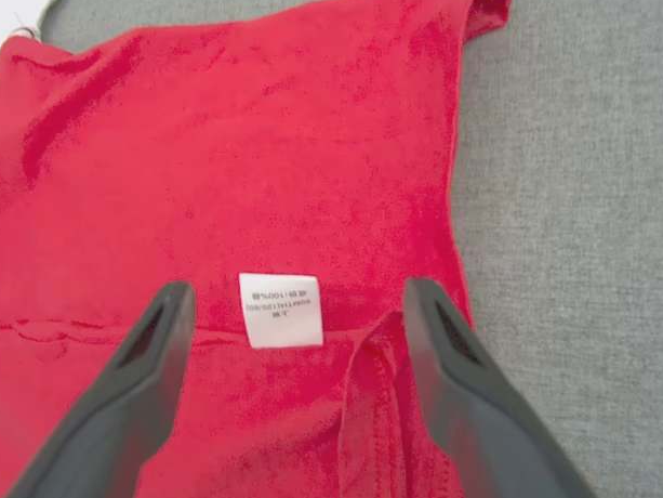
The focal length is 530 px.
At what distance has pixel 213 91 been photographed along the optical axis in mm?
249

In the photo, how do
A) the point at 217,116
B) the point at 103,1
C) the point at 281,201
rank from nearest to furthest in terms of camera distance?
1. the point at 281,201
2. the point at 217,116
3. the point at 103,1

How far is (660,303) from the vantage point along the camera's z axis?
0.582 ft

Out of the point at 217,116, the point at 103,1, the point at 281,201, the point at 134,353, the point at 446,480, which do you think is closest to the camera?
the point at 134,353

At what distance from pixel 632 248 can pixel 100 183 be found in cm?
22.2

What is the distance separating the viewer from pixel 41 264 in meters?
0.247

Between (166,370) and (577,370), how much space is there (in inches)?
5.57

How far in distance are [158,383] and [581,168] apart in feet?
0.555

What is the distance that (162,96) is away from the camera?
0.838ft

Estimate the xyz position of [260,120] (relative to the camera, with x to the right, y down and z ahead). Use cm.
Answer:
(-3.2, -5.7, 23.7)

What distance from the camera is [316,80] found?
23.3 cm

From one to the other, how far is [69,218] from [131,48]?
3.54 inches

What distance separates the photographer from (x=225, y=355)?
0.197m

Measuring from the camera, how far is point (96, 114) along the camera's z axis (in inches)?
10.33

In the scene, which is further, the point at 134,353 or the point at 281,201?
the point at 281,201

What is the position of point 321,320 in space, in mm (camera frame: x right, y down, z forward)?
(-3, 25, 185)

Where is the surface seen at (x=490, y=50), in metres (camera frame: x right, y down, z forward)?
(0.064, -0.080, 0.221)

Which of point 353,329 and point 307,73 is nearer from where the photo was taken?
point 353,329

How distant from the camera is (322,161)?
220 mm

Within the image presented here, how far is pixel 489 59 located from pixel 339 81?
0.060m

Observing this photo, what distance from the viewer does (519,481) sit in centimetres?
7.0

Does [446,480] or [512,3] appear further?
[512,3]

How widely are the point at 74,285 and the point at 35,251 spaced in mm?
35
